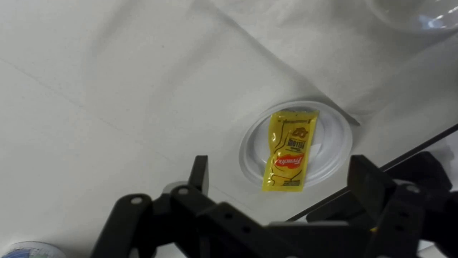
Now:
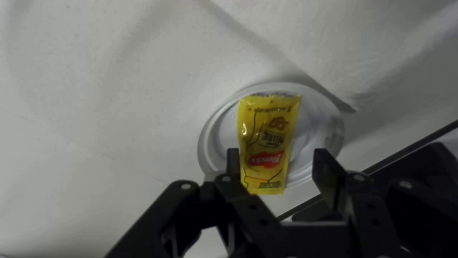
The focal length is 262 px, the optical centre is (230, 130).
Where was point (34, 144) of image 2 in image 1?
[111, 145]
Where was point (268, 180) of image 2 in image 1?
[291, 179]
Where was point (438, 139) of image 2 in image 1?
[426, 149]
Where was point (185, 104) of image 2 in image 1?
[231, 116]
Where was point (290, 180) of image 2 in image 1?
[308, 179]
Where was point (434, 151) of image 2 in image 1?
[424, 158]
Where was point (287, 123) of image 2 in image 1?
[307, 132]
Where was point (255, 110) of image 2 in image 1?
[283, 122]
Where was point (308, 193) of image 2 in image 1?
[321, 195]
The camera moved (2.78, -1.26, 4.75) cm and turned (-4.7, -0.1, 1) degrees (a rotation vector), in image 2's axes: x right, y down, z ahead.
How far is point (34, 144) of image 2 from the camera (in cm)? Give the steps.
In image 1: (111, 145)
Lens distortion: small
With the camera's turn undone = (111, 145) rotated by (4.7, 0.1, -1) degrees = (112, 126)
Parallax in x = 112 - 34 = 78 px
Pixels from centre = 112 - 230 = -118 px
Depth = (focal length * move right - pixels from centre * move ahead) / parallax = (262 * 2.78 - (-118) * 4.75) / 78 = (728.36 - (-560.5)) / 78 = 1288.86 / 78 = 16.5 cm
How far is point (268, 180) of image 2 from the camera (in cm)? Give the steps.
In image 1: (291, 179)
Lens distortion: small
With the camera's turn undone = (291, 179) rotated by (4.7, 0.1, -1) degrees = (291, 156)
Parallax in y = 156 - 180 = -24 px
Pixels from centre = 156 - 130 = 26 px
Depth = (focal length * move down - pixels from centre * move ahead) / parallax = (262 * (-1.26) - 26 * 4.75) / (-24) = (-330.12 - 123.5) / (-24) = -453.62 / (-24) = 18.9 cm
